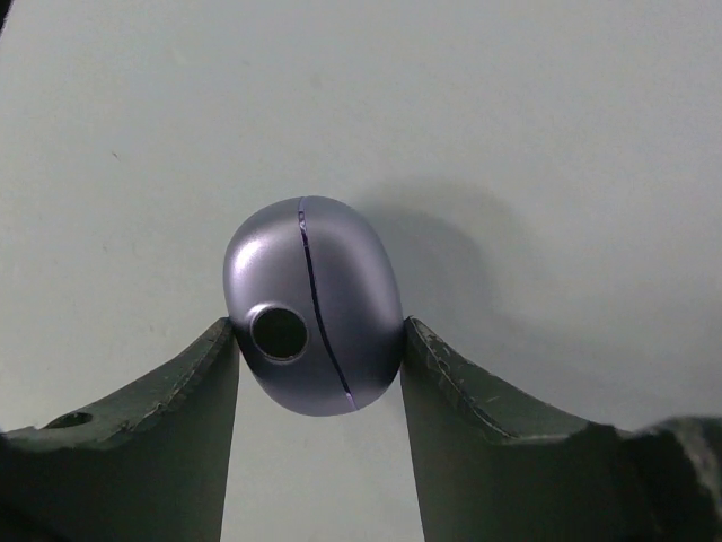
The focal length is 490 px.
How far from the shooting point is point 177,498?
80mm

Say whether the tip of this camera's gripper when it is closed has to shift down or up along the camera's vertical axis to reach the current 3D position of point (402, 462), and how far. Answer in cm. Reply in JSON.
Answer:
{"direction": "down", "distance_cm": 5.5}

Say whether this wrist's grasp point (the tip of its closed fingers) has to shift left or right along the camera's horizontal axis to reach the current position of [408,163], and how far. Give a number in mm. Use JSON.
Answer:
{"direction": "right", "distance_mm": 27}

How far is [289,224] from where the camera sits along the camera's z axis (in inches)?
4.81

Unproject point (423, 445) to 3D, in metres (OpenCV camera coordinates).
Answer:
(0.015, 0.042, 0.119)

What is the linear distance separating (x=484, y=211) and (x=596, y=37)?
0.05 m

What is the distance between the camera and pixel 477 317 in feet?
0.54

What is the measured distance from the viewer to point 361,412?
18.0 centimetres

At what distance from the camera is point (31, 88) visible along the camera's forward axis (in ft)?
0.49

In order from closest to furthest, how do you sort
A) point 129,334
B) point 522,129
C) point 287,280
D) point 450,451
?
point 450,451 → point 287,280 → point 522,129 → point 129,334

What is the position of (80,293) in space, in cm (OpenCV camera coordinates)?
(-10.4, 0.8, 17.2)

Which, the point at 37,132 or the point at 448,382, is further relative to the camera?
the point at 37,132

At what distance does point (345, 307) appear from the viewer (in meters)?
0.12

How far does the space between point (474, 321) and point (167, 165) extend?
11.3 centimetres

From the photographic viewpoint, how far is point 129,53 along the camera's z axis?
0.14 meters

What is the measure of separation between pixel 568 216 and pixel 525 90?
39 millimetres

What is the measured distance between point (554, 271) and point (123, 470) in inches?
5.36

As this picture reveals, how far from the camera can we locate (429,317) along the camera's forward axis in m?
0.17

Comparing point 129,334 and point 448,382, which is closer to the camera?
point 448,382

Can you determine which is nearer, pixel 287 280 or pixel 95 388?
pixel 287 280

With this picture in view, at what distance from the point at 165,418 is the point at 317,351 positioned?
2.24 inches

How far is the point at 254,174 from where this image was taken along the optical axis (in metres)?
0.15

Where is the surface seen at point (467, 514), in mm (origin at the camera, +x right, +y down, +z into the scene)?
(18, 41, 84)

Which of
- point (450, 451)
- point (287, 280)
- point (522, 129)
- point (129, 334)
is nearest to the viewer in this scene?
point (450, 451)

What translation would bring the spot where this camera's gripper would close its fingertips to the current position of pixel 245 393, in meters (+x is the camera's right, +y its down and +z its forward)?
(-0.032, 0.029, 0.032)

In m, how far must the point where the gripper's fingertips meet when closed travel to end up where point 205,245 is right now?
0.05
